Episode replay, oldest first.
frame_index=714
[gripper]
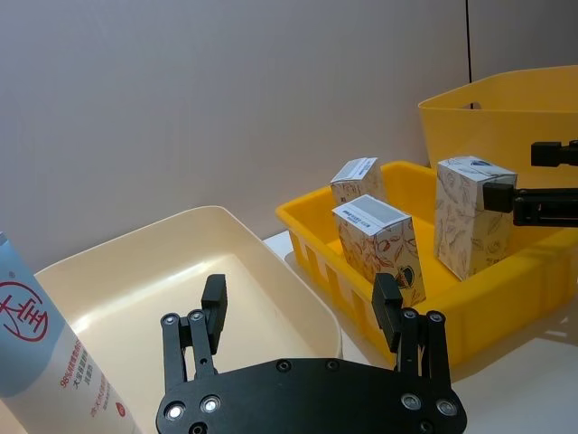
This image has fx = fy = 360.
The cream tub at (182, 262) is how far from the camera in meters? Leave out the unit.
0.469
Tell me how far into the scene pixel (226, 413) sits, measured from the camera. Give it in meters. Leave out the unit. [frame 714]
0.111
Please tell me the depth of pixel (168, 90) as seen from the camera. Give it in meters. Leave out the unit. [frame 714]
0.411
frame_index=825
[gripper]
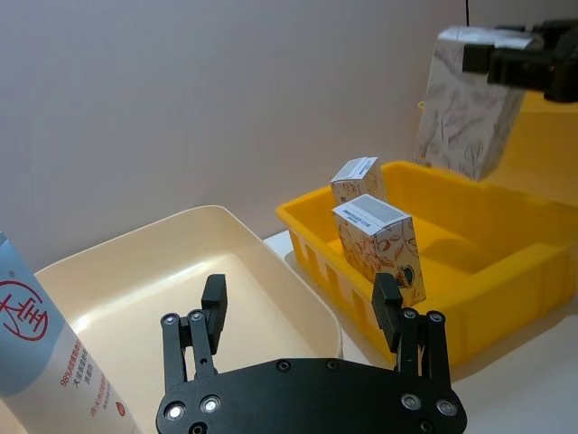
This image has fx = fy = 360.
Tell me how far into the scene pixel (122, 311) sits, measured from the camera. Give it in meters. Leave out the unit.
0.429
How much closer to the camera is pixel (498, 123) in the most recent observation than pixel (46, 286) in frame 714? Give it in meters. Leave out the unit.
0.156
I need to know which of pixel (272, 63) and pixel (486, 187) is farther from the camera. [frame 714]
pixel (272, 63)
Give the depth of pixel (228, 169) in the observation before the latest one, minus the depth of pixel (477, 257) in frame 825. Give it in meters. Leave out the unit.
0.121
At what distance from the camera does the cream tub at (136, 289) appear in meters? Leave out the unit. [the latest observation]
0.451
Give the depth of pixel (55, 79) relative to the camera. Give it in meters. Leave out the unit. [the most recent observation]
0.369
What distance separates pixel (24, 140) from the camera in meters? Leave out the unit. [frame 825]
0.376
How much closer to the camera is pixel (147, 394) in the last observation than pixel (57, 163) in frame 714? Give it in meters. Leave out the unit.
0.091
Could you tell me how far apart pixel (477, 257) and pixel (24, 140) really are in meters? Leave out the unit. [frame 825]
0.486
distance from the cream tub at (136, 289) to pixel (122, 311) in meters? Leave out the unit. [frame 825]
0.032
